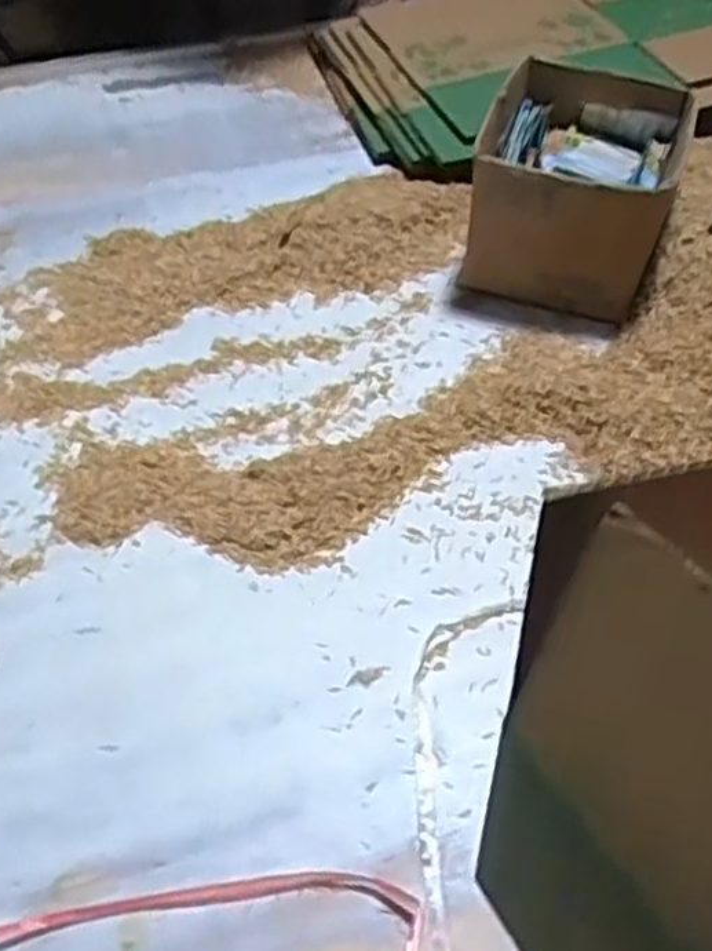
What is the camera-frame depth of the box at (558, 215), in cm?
82.5
